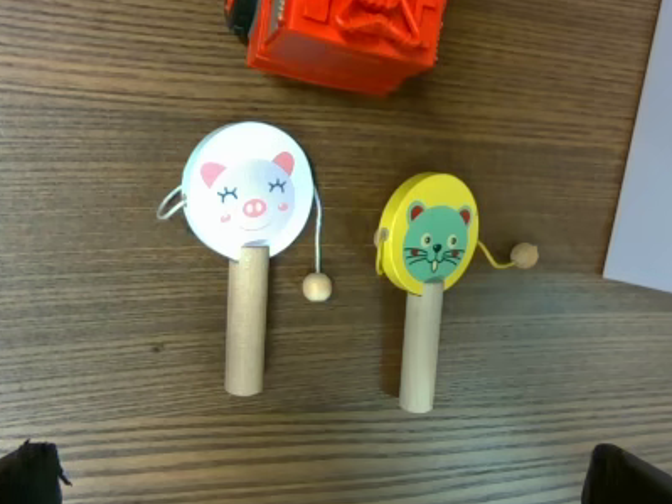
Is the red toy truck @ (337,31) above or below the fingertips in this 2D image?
Above.
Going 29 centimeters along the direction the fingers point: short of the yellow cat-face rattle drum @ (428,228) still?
No.
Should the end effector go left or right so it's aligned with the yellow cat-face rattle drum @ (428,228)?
right
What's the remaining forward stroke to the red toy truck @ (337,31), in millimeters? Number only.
93
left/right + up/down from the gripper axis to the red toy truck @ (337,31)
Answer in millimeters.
4 right, then 67 up
